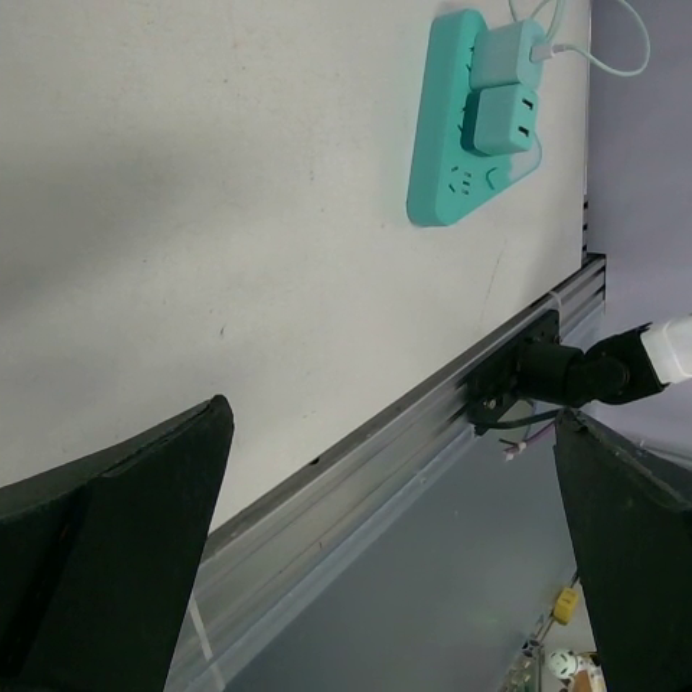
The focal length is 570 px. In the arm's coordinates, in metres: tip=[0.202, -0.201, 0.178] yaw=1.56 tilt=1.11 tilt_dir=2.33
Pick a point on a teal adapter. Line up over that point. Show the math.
Teal adapter: pixel (476, 140)
Going straight down, the gripper lands at: (81, 340)
Error right in the picture ≈ 0.248 m
Error up in the picture ≈ 0.110 m
Picture right, in the arm's axes = (cos(yaw), sin(yaw)) = (cos(1.56), sin(1.56)) = (0.011, 1.000)
Picture up, in the arm's axes = (-sin(yaw), cos(yaw)) = (-1.000, 0.011)
Move = error right × picture right + error up × picture up = 0.248 × (0.011, 1.000) + 0.110 × (-1.000, 0.011) = (-0.107, 0.249) m
New position = tip + move = (0.202, -0.201) + (-0.107, 0.249) = (0.095, 0.048) m
Length of the move = √((-0.107)² + 0.249²) = 0.271 m
Lined up before the move (within 0.02 m)? 0.271 ≥ 0.02, so no
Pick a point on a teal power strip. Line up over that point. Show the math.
Teal power strip: pixel (453, 179)
Going straight down, the gripper lands at: (81, 340)
Error right in the picture ≈ 0.246 m
Error up in the picture ≈ 0.085 m
Picture right, in the arm's axes = (cos(yaw), sin(yaw)) = (cos(1.56), sin(1.56)) = (0.011, 1.000)
Picture up, in the arm's axes = (-sin(yaw), cos(yaw)) = (-1.000, 0.011)
Move = error right × picture right + error up × picture up = 0.246 × (0.011, 1.000) + 0.085 × (-1.000, 0.011) = (-0.082, 0.247) m
New position = tip + move = (0.202, -0.201) + (-0.082, 0.247) = (0.120, 0.046) m
Length of the move = √((-0.082)² + 0.247²) = 0.260 m
Lined up before the move (within 0.02 m)? 0.260 ≥ 0.02, so no
